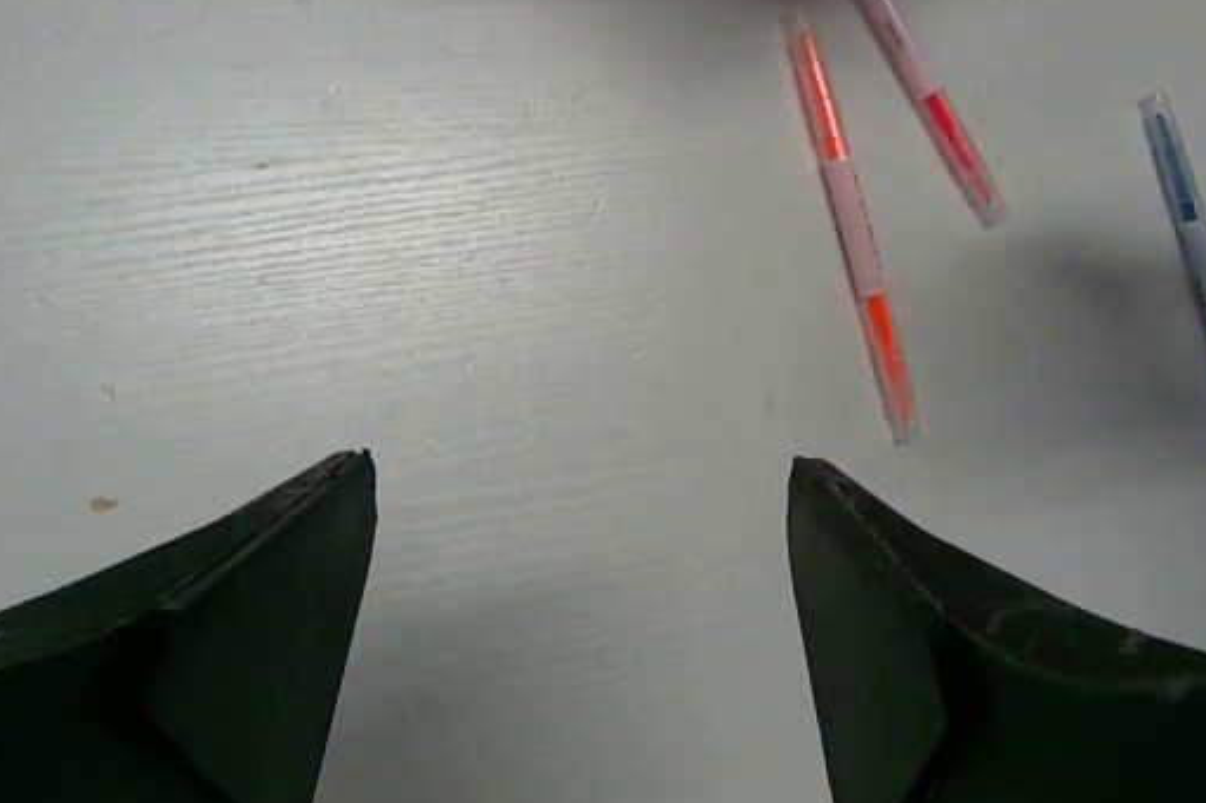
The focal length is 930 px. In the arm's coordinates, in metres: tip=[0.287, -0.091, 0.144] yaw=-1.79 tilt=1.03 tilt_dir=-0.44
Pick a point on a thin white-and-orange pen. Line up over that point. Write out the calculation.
Thin white-and-orange pen: pixel (846, 197)
Where the gripper would land: (441, 474)
Gap right in the picture ≈ 0.137 m
Gap up in the picture ≈ 0.095 m
Picture right, in the arm's axes = (cos(yaw), sin(yaw)) = (cos(-1.79), sin(-1.79)) = (-0.217, -0.976)
Picture up, in the arm's axes = (-sin(yaw), cos(yaw)) = (0.976, -0.217)
Move = gap right × picture right + gap up × picture up = 0.137 × (-0.217, -0.976) + 0.095 × (0.976, -0.217) = (0.063, -0.154) m
New position = tip + move = (0.287, -0.091) + (0.063, -0.154) = (0.350, -0.245) m
Length of the move = √(0.063² + (-0.154)²) = 0.166 m
Lined up before the move (within 0.02 m)? 0.166 ≥ 0.02, so no
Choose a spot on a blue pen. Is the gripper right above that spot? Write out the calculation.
Blue pen: pixel (1197, 244)
Where the gripper would land: (441, 474)
Gap right in the picture ≈ 0.300 m
Gap up in the picture ≈ 0.091 m
Picture right, in the arm's axes = (cos(yaw), sin(yaw)) = (cos(-1.79), sin(-1.79)) = (-0.217, -0.976)
Picture up, in the arm's axes = (-sin(yaw), cos(yaw)) = (0.976, -0.217)
Move = gap right × picture right + gap up × picture up = 0.300 × (-0.217, -0.976) + 0.091 × (0.976, -0.217) = (0.024, -0.313) m
New position = tip + move = (0.287, -0.091) + (0.024, -0.313) = (0.311, -0.404) m
Length of the move = √(0.024² + (-0.313)²) = 0.314 m
Lined up (within 0.02 m)? 0.314 ≥ 0.02, so no
